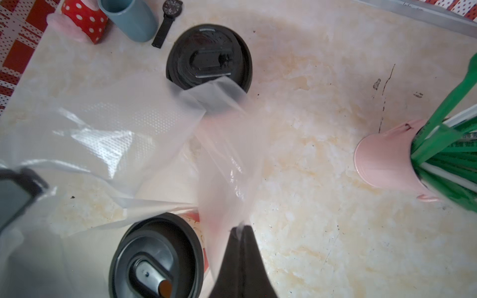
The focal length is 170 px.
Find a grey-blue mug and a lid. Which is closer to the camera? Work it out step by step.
Grey-blue mug: pixel (130, 14), depth ~ 30.7 cm
Lid: pixel (209, 54), depth ~ 15.8 cm
Comparison: 15.8 < 30.7
Closer to the camera: lid
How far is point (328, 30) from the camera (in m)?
0.34
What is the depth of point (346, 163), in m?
0.31
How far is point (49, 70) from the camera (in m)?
0.38
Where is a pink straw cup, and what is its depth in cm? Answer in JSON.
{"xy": [383, 165], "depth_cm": 24.4}
